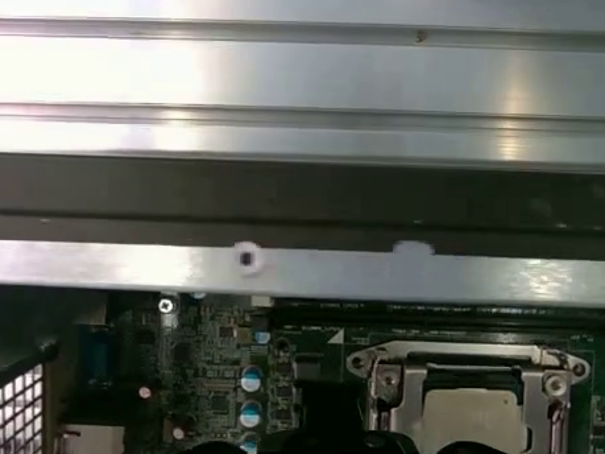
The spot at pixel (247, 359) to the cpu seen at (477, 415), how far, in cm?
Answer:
9.8 centimeters.
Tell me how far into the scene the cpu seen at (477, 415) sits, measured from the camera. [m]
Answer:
0.218 meters.
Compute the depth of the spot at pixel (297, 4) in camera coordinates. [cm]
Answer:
24.1 centimeters.
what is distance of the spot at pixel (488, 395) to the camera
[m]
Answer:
0.218 meters.
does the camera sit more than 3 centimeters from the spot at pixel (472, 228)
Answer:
Yes.
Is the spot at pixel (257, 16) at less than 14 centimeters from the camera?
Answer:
No.
